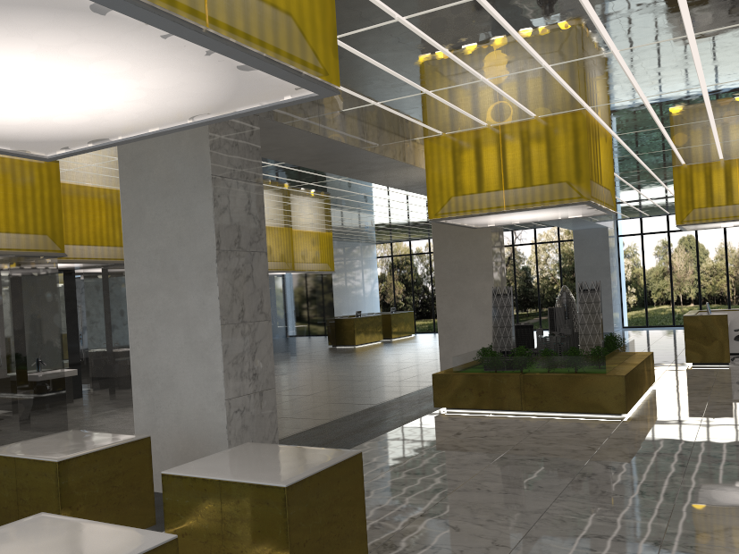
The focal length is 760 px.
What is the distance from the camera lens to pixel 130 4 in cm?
359

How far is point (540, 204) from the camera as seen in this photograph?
16.4 meters

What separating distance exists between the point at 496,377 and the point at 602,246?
2828 centimetres

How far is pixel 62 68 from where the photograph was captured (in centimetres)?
441

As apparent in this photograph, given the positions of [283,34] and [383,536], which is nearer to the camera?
[283,34]

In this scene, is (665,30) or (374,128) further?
(374,128)

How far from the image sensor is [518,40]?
36.8ft

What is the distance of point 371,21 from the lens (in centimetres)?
956

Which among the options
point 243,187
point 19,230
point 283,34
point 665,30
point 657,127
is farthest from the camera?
point 657,127

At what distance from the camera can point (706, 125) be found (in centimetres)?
1926

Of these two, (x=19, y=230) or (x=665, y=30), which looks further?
(x=19, y=230)

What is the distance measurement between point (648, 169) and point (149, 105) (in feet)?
75.6

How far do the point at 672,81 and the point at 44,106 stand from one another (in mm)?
12007

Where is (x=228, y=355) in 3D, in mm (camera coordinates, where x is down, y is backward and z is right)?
(1043, -10098, -1855)

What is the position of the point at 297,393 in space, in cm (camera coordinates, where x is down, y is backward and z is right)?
(325, -2141, -199)

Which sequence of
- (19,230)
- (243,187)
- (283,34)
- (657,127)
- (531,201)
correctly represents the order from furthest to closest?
(657,127) → (531,201) → (19,230) → (243,187) → (283,34)

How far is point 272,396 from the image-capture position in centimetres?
1112

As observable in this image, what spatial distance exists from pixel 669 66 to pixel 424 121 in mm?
3980

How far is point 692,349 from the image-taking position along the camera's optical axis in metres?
25.5

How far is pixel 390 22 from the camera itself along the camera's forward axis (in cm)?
971

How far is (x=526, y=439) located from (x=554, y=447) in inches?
30.6

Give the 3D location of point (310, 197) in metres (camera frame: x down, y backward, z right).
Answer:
(-2.58, -25.31, -1.91)

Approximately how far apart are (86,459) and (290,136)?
708 centimetres
